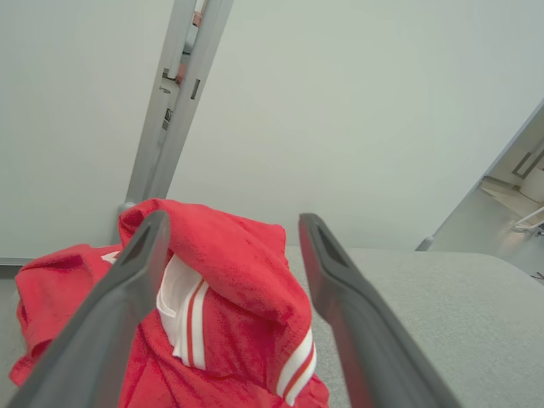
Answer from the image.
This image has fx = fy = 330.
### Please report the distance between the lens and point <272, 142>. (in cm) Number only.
68.2

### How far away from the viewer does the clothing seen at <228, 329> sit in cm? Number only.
21.8

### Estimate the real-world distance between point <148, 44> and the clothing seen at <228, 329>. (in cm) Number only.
44.8

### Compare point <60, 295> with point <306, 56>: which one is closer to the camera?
point <60, 295>

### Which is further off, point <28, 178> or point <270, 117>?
point <270, 117>

